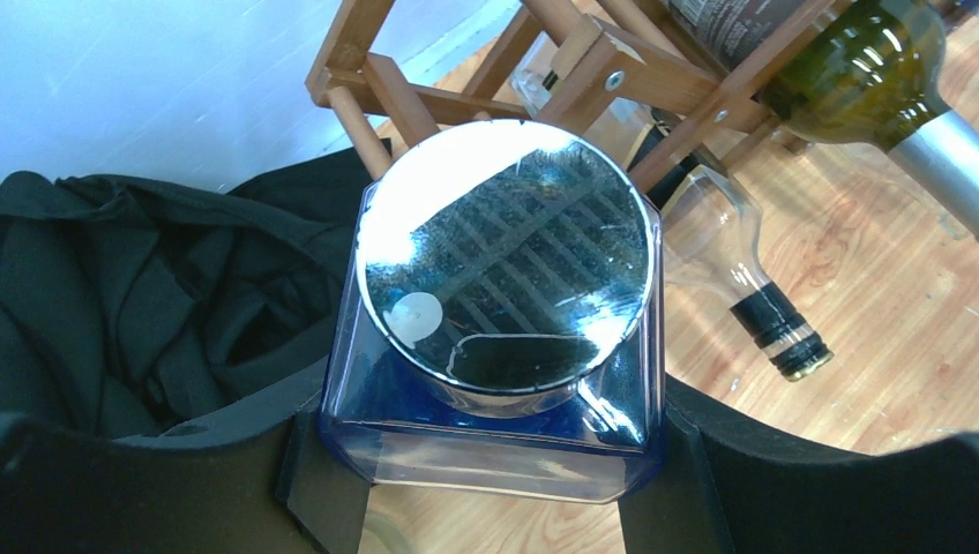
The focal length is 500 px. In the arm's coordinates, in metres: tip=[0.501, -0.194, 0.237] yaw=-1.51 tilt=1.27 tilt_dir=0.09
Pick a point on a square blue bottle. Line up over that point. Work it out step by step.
Square blue bottle: at (494, 386)
Spot straight below the gripper: (495, 344)
Gap right in the picture ~ 0.007 m
Gap up in the picture ~ -0.026 m
Picture right, in the arm's axes = (cos(yaw), sin(yaw)) = (cos(-1.51), sin(-1.51)) = (0.061, -0.998)
Picture up, in the arm's axes = (-sin(yaw), cos(yaw)) = (0.998, 0.061)
Move = gap right * picture right + gap up * picture up = 0.007 * (0.061, -0.998) + (-0.026) * (0.998, 0.061) = (-0.026, -0.009) m
Goal = tip + move = (0.501, -0.194) + (-0.026, -0.009) = (0.475, -0.203) m
Distance to move = sqrt((-0.026)**2 + (-0.009)**2) = 0.028 m
Lined up already (within 0.02 m)? 0.028 >= 0.02, so no
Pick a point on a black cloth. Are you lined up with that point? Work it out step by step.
Black cloth: at (171, 282)
Spot straight below the gripper: (495, 344)
Gap right in the picture ~ -0.205 m
Gap up in the picture ~ 0.069 m
Picture right, in the arm's axes = (cos(yaw), sin(yaw)) = (cos(-1.51), sin(-1.51)) = (0.061, -0.998)
Picture up, in the arm's axes = (-sin(yaw), cos(yaw)) = (0.998, 0.061)
Move = gap right * picture right + gap up * picture up = -0.205 * (0.061, -0.998) + 0.069 * (0.998, 0.061) = (0.056, 0.209) m
Goal = tip + move = (0.501, -0.194) + (0.056, 0.209) = (0.557, 0.015) m
Distance to move = sqrt(0.056**2 + 0.209**2) = 0.216 m
Lined up (within 0.02 m)? 0.216 >= 0.02, so no
